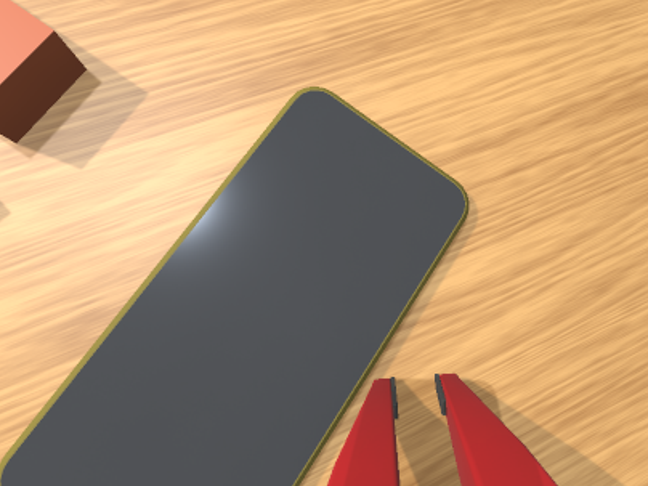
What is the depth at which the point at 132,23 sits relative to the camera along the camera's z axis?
171 millimetres

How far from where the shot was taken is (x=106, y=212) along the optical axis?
6.47 inches

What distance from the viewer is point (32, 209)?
163mm

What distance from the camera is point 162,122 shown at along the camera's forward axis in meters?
0.168

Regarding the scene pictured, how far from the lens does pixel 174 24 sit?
0.172 m

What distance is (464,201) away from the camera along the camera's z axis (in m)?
0.164

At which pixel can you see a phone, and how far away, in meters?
[236,353], 0.154 meters

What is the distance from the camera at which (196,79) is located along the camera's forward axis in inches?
6.71

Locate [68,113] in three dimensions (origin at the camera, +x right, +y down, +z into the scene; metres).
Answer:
(-0.076, -0.040, 0.167)

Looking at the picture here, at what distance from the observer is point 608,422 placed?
0.551ft

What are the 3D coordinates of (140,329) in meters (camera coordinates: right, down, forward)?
(-0.049, 0.023, 0.153)
